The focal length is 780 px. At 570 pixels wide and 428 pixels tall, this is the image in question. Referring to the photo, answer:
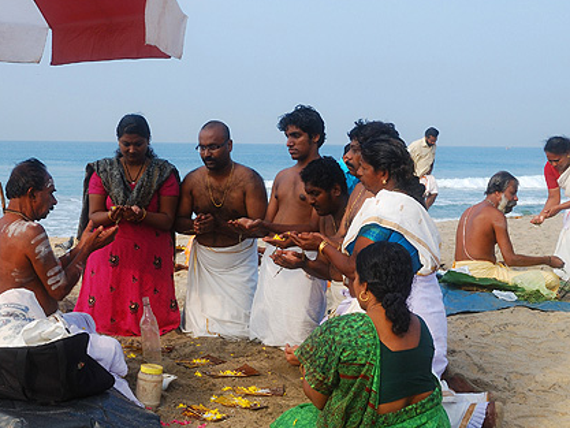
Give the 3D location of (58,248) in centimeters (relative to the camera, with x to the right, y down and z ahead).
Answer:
(-345, 52, 1175)

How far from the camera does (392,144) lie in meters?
4.62

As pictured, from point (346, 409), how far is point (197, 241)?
130 inches

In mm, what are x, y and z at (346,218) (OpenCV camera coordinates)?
(425, 29, 5462)

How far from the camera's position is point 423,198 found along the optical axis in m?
4.95

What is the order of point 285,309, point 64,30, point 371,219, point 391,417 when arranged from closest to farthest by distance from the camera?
1. point 391,417
2. point 371,219
3. point 64,30
4. point 285,309

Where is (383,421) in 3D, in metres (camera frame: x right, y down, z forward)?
(0.46, 0.97, 3.67)

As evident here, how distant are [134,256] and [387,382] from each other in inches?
129

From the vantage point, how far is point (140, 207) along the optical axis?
20.4ft

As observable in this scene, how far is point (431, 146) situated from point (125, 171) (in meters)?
10.5

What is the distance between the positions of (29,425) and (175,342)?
2.62 meters

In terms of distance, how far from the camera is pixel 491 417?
176 inches

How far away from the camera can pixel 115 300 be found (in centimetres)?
641

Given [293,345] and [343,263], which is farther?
[293,345]

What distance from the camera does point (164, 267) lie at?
21.4 ft

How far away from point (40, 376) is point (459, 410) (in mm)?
2291

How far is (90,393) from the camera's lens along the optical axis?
4.16 m

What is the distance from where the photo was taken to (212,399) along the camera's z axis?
4949mm

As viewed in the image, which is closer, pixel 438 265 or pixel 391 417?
pixel 391 417

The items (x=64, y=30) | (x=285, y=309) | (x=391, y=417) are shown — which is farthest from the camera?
(x=285, y=309)

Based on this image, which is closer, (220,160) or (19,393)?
(19,393)

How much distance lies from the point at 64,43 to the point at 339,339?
2.96 m

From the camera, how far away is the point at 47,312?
4.74 meters
